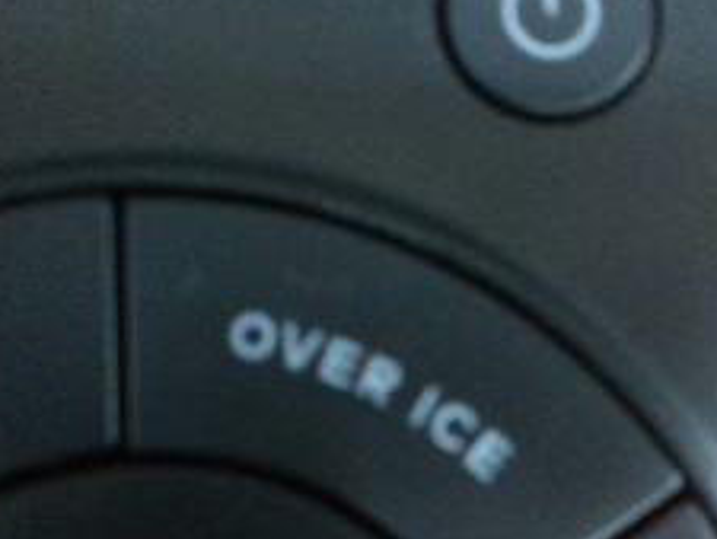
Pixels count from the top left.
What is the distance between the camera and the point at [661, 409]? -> Approx. 51 millimetres
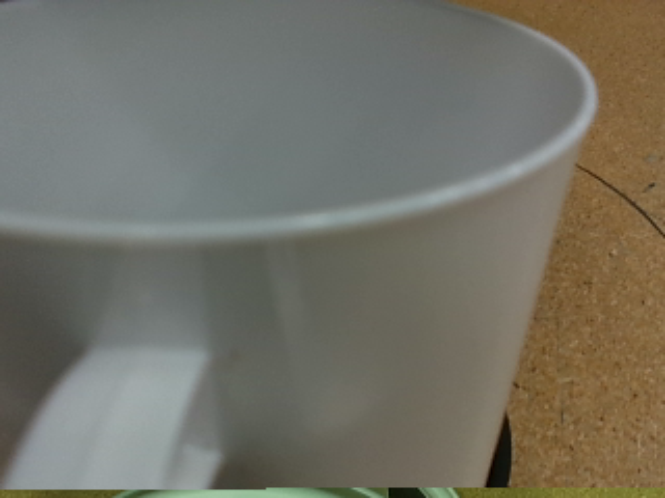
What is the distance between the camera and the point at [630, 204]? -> Approx. 321 millimetres
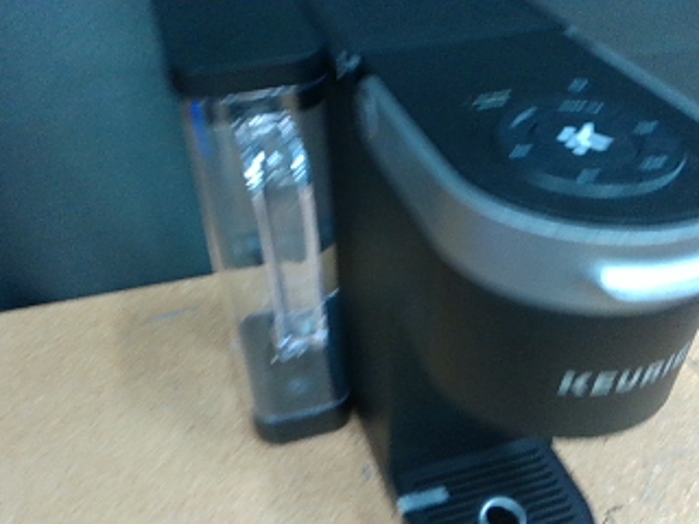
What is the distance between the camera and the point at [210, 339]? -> Approx. 589 millimetres
